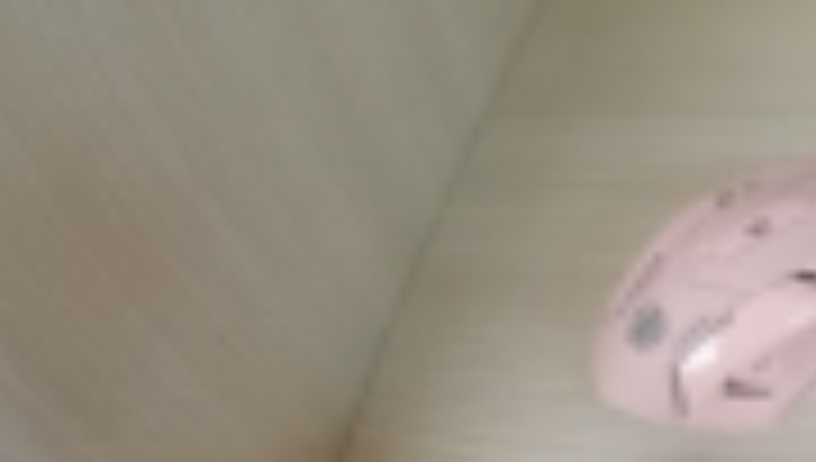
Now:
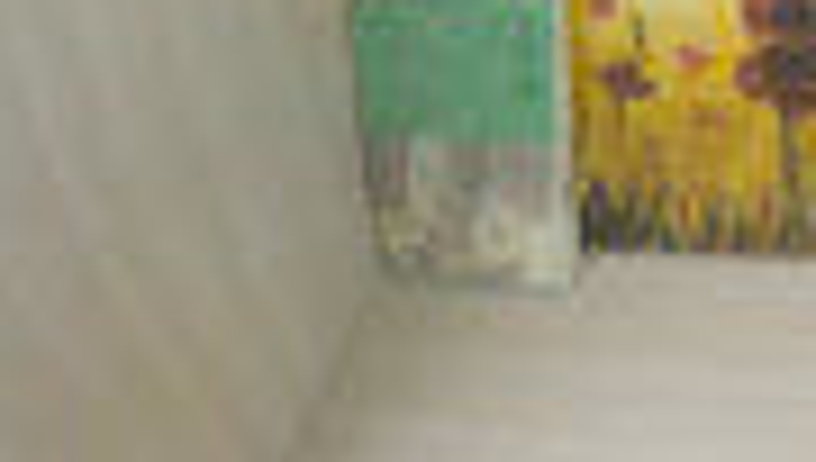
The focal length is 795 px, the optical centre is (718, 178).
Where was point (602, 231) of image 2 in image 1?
out of view
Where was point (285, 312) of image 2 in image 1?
out of view
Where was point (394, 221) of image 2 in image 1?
out of view
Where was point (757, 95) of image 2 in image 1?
out of view
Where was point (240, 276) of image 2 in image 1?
out of view
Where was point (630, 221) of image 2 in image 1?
out of view
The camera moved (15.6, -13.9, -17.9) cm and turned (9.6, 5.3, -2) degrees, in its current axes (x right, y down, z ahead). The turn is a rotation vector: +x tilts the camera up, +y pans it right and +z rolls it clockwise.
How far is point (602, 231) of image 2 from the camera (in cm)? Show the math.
In image 1: out of view, so can't triangulate
Depth by eye ≈ 64.9 cm
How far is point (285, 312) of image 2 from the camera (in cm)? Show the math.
In image 1: out of view, so can't triangulate
Depth by eye ≈ 48.7 cm
